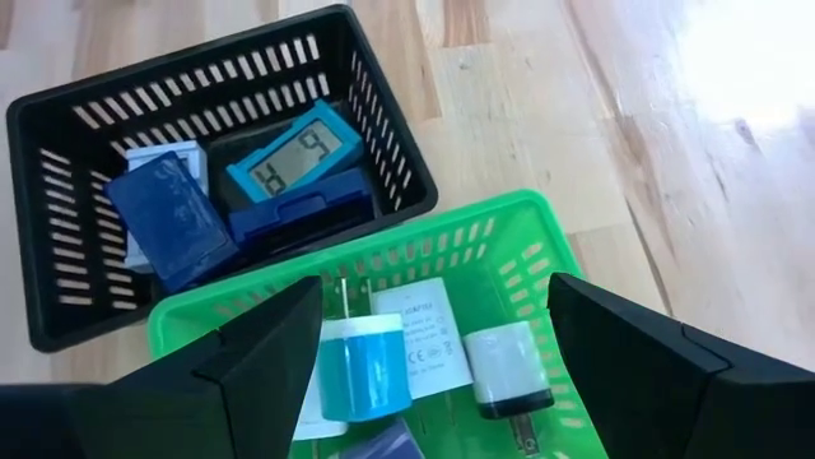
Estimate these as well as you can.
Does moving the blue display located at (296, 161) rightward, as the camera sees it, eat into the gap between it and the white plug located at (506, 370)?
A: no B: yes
B

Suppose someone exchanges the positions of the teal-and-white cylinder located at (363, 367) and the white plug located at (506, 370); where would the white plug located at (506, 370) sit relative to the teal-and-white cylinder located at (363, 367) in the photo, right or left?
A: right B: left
B

